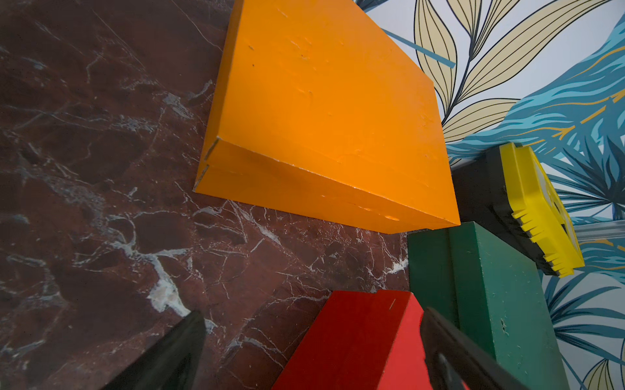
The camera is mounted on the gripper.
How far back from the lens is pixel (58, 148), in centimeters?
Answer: Around 17.9 centimeters.
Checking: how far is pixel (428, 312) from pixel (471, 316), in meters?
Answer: approx 0.285 meters
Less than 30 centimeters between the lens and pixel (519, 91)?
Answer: no
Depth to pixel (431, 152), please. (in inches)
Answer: 12.5 inches or so.
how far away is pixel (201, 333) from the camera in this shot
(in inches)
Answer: Its depth is about 3.7 inches.
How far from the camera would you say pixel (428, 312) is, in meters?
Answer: Around 0.091 meters.
